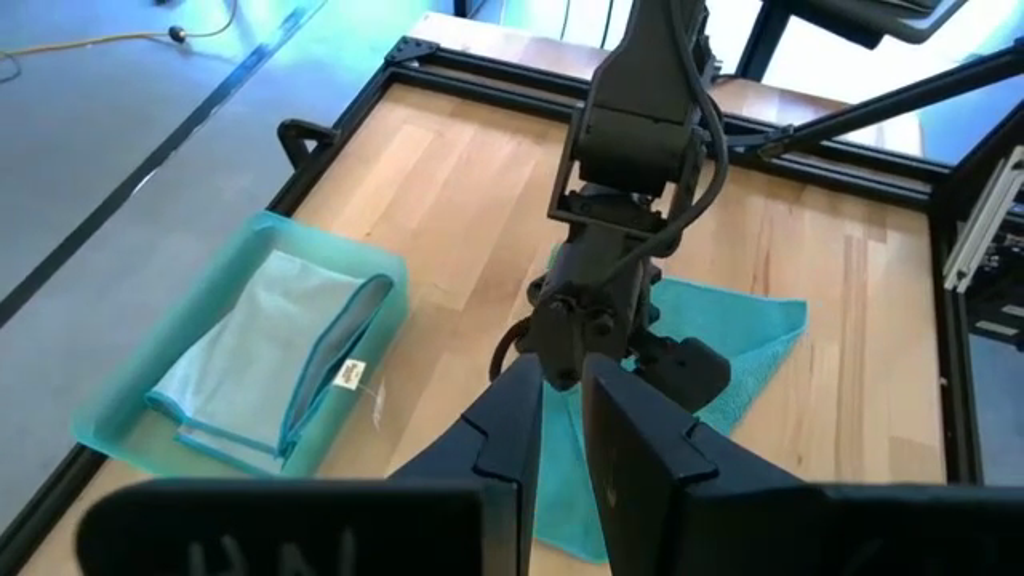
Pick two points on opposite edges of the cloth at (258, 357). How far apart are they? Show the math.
True span ≈ 20.1 cm
Endpoints: (202, 450), (315, 266)
Span in pixels = √((315 − 202)² + (450 − 266)²) = 216 px
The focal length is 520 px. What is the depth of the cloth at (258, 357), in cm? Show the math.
Distance = focal length × true span / span in pixels = 520 × 20.1 / 216 = 48.4 cm
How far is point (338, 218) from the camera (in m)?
0.61
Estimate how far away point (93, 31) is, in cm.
222.4
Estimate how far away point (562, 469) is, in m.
0.46
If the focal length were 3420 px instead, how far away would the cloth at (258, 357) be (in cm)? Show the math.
Distance = focal length × true span / span in pixels = 3420 × 20.1 / 216 = 318.2 cm
